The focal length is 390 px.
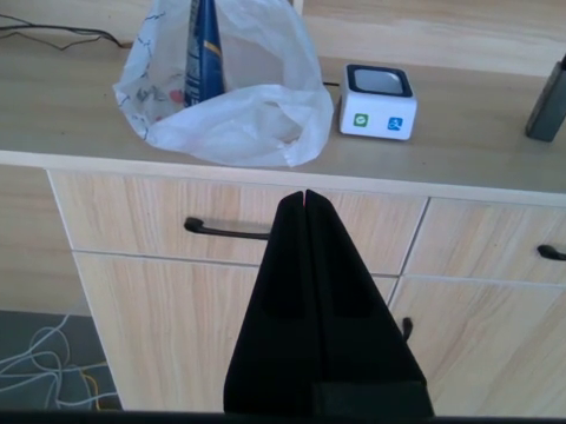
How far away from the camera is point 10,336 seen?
132.7 centimetres

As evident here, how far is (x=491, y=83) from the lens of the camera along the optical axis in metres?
0.773

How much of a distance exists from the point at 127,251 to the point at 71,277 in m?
0.944

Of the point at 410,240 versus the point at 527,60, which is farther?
the point at 527,60

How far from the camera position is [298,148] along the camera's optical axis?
1.433 ft

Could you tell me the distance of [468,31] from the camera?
80.2cm

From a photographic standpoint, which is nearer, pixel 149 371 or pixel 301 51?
pixel 301 51

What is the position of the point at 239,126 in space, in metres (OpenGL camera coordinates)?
(-0.045, 0.090, -0.409)

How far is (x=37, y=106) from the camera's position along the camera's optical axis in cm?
53.0

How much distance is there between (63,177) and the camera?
466 millimetres

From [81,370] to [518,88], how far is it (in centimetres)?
146.7

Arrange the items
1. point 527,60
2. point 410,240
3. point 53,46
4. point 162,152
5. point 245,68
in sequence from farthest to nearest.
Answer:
point 527,60 > point 53,46 > point 245,68 > point 410,240 > point 162,152

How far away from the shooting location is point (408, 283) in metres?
0.554

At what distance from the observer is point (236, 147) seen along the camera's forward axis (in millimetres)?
420

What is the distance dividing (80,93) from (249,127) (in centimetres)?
33.5

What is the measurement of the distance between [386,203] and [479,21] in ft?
1.833

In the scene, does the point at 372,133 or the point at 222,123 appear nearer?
the point at 222,123

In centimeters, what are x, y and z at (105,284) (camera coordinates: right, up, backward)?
(-26.7, -11.0, -56.9)

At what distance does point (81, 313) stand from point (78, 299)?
0.074 m

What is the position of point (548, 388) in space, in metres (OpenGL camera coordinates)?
(0.493, -0.327, -0.705)

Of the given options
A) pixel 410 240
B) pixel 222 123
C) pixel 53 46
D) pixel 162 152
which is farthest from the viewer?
pixel 53 46

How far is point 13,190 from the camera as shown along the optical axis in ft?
3.569

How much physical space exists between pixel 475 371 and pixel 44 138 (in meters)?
0.771
